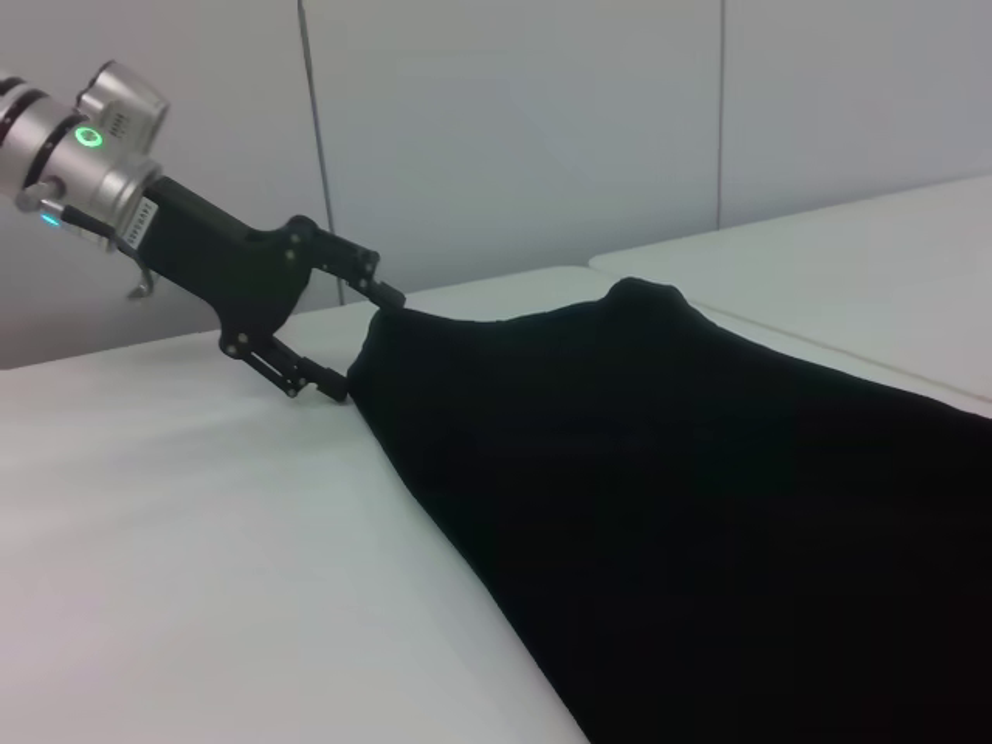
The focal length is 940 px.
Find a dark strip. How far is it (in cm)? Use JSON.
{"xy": [70, 123], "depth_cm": 49.5}
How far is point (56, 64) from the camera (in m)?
0.700
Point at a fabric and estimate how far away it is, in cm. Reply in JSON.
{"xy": [729, 535], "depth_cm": 39.3}
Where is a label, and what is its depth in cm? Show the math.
Pixel: (140, 225)
Edge pixels: (128, 244), (151, 202)
Size in the image = sqrt((151 - 128)**2 + (244 - 202)**2) = 48 px
Real size ~ 2.6 cm
Distance = focal length * real size / size in the image = 940 * 2.6 / 48 = 50.9 cm
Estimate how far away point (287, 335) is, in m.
0.716
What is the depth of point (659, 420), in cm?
50.7
